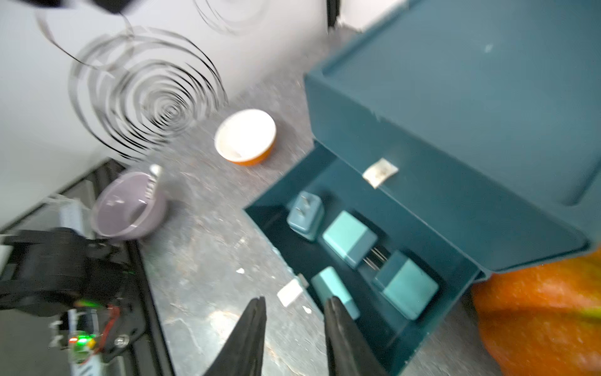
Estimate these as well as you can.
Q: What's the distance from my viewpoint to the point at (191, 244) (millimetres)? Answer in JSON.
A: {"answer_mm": 372}
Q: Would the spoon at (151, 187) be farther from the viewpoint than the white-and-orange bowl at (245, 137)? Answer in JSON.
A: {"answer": false}
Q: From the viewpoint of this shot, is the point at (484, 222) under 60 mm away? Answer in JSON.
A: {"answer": false}
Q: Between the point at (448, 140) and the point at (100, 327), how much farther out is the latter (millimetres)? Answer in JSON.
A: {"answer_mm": 198}
